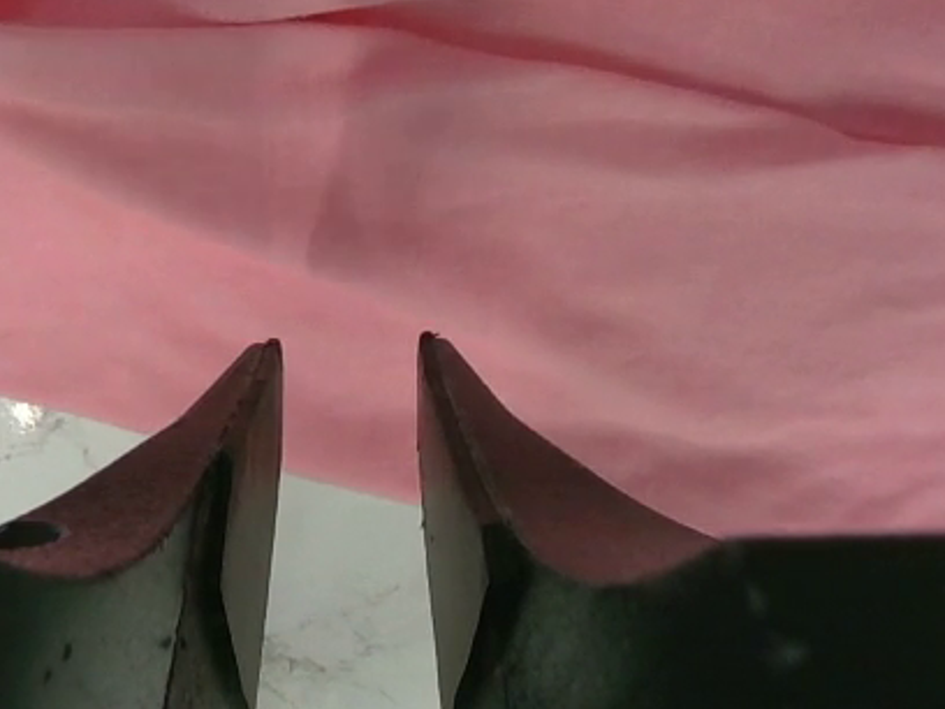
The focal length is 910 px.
In the gripper's forward direction, the gap from the tips to the pink cloth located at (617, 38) measures 38 mm.
Relative to the gripper, the pink cloth is on the right.
